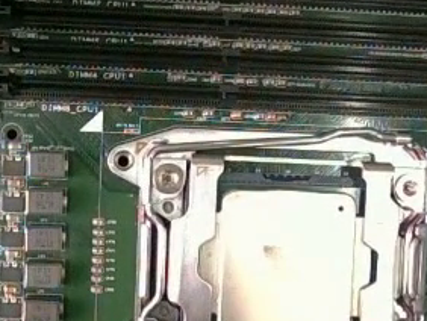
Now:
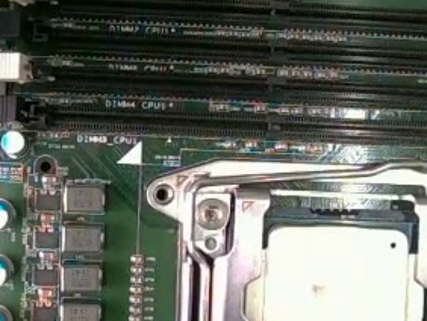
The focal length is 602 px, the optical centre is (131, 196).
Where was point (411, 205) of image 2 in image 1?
[359, 171]
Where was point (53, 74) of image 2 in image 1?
[18, 46]
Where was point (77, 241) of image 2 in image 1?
[41, 204]
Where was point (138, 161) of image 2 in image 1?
[100, 129]
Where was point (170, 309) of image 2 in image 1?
[129, 269]
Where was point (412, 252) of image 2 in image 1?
[359, 215]
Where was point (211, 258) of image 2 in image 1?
[168, 220]
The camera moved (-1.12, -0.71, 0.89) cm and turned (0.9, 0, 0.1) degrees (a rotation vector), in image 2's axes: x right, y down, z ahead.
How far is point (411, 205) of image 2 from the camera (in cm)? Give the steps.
Match in image 1: (359, 171)
Lens distortion: small
Corrected for the turn = (359, 171) rotated by (-0.9, 0, -0.1) degrees = (359, 180)
Shift in x = 359 - 411 = -52 px
Pixels from centre = 359 - 131 = 228 px
Depth = (focal length · move right - pixels from centre · move ahead) / shift = (602 · (-1.12) - 228 · 0.89) / (-52) = (-674.24 - 202.92) / (-52) = -877.16 / (-52) = 16.9 cm
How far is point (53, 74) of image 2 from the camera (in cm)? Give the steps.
Match in image 1: (18, 46)
Lens distortion: small
Corrected for the turn = (18, 46) rotated by (-0.9, 0, -0.1) degrees = (18, 56)
Shift in x = 18 - 53 = -35 px
Pixels from centre = 18 - 131 = -113 px
Depth = (focal length · move right - pixels from centre · move ahead) / shift = (602 · (-1.12) - (-113) · 0.89) / (-35) = (-674.24 - (-100.57)) / (-35) = -573.67 / (-35) = 16.4 cm
